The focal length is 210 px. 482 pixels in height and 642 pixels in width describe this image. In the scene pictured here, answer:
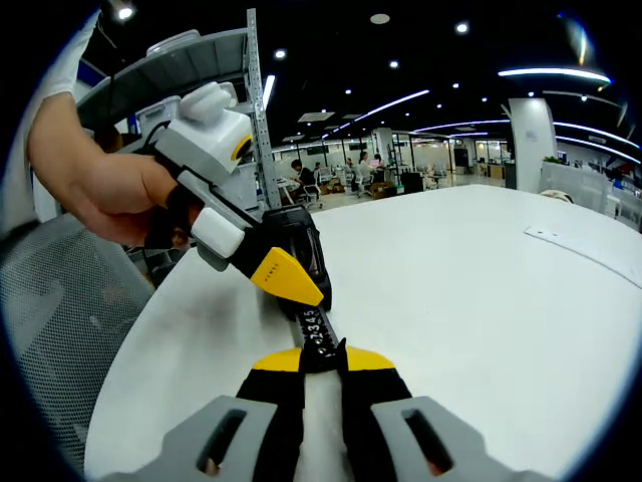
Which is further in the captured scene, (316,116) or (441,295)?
(316,116)

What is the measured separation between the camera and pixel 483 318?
0.12 metres

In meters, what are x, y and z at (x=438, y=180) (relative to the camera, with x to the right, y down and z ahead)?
(2.967, -1.778, 4.749)

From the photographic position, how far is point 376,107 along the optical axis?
456.9cm

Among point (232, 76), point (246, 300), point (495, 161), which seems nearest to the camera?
point (246, 300)

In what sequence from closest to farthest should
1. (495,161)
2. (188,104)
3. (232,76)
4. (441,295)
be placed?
(188,104), (441,295), (232,76), (495,161)

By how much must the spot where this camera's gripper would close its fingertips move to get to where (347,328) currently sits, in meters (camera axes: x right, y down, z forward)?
(0.013, -0.002, 0.025)

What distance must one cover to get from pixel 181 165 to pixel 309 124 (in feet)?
20.20

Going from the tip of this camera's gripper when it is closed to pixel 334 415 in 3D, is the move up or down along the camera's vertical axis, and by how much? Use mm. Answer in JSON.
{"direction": "down", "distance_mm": 25}

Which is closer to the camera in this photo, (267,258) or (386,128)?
(267,258)

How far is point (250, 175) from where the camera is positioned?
1085 mm

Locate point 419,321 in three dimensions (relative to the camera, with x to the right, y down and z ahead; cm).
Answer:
(7.1, 5.4, 14.1)

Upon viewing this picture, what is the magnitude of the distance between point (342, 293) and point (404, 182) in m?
4.82

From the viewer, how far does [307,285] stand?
14.3cm

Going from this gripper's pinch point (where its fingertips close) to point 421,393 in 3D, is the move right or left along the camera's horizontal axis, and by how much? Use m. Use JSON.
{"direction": "right", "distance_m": 0.049}

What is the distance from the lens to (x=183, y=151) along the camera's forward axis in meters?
0.11

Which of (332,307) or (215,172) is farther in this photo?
(332,307)

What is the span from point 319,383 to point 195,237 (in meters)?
0.12

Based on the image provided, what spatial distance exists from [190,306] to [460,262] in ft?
1.04

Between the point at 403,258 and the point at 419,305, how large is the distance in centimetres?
9.2

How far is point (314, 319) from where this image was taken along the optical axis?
0.14 meters

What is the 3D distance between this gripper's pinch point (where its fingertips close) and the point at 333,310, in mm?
49

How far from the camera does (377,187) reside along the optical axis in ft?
14.73

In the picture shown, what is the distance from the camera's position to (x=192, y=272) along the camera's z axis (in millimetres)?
310

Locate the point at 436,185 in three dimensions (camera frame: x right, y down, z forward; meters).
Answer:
(2.738, -1.548, 4.509)

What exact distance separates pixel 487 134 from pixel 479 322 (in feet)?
23.76

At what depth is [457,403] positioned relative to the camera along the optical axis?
0.07m
